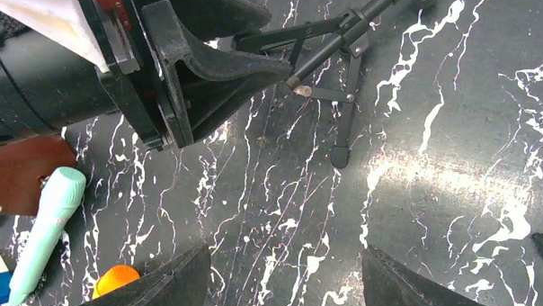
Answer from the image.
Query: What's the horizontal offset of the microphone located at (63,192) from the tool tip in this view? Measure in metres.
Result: For the microphone located at (63,192): 0.283 m to the left.
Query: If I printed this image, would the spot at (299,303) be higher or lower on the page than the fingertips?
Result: In the image, the spot at (299,303) appears lower than the fingertips.
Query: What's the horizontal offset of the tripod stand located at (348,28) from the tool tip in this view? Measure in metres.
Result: For the tripod stand located at (348,28): 0.052 m to the right.
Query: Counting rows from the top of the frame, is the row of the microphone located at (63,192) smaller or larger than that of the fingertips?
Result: The row number is smaller for the microphone located at (63,192).
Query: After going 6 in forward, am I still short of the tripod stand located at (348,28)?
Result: yes
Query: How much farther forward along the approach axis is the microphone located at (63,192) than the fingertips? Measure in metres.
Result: About 0.218 m, forward only.
